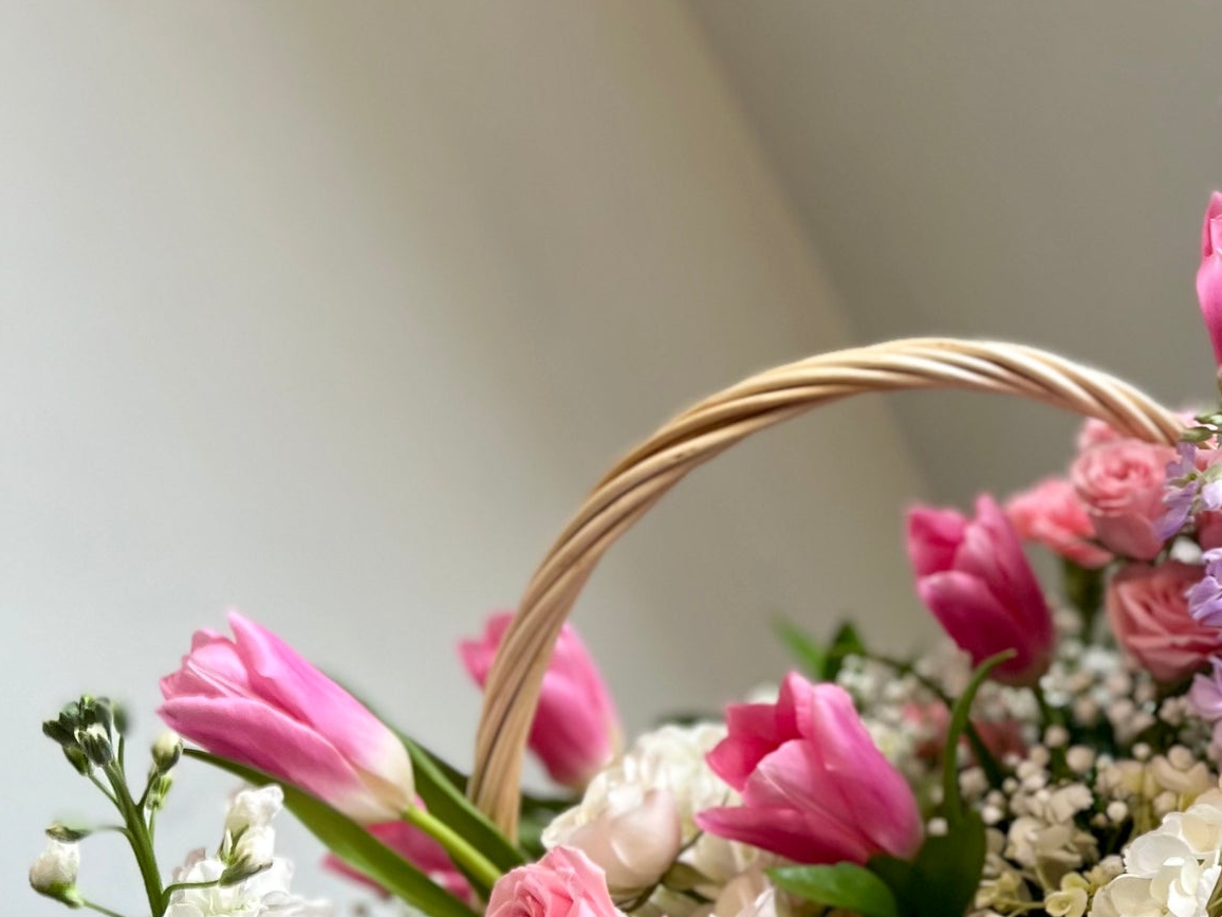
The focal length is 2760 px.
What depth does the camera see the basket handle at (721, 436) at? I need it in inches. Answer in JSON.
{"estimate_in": 26.4}

